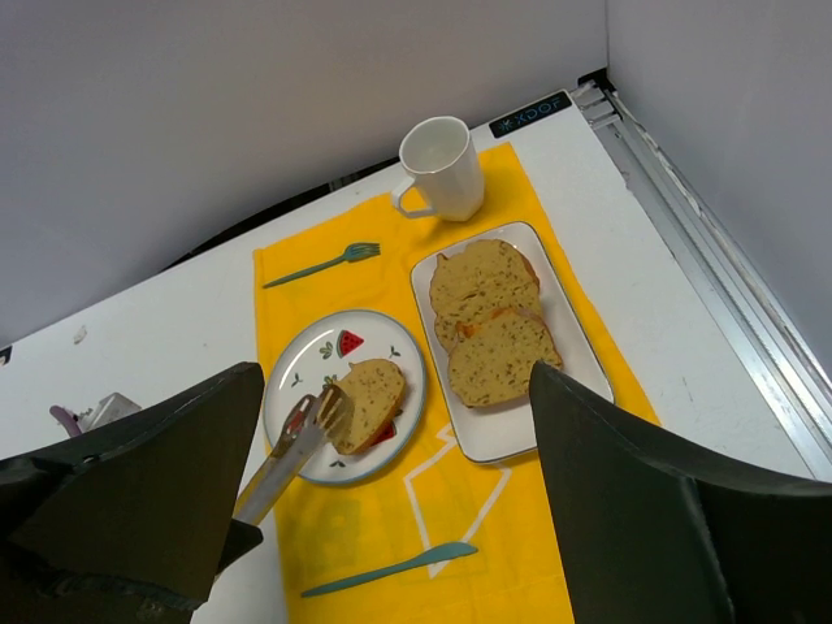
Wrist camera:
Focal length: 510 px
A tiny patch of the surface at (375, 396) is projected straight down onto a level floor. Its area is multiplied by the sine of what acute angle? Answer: 88°
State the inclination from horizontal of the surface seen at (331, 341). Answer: 2°
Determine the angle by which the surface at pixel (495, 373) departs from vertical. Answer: 64°
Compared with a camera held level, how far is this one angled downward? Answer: 57°
